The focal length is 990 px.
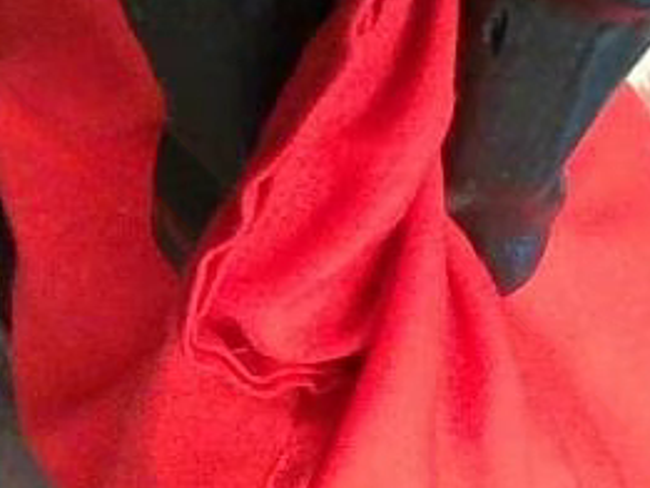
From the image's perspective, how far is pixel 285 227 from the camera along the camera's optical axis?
0.198 feet

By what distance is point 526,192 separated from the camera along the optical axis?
70 mm

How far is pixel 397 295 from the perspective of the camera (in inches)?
2.50

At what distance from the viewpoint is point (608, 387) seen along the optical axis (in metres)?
0.132

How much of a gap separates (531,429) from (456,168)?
2.4 cm

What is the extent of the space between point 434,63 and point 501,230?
0.019 meters

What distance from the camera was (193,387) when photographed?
0.067 metres

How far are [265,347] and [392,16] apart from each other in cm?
2.1

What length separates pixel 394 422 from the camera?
6.4 centimetres

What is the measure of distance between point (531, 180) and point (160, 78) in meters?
0.026

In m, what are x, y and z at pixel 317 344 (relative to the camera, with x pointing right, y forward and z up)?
(0.000, 0.063, -0.007)

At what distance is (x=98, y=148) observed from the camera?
0.112 meters

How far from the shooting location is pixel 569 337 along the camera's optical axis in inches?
4.88

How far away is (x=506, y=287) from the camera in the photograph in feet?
0.290

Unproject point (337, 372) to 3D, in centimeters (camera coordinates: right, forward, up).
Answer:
(0.1, 6.6, -0.9)

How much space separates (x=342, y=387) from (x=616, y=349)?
8.0cm

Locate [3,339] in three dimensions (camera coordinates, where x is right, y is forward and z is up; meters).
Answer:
(-0.062, 0.191, -0.019)
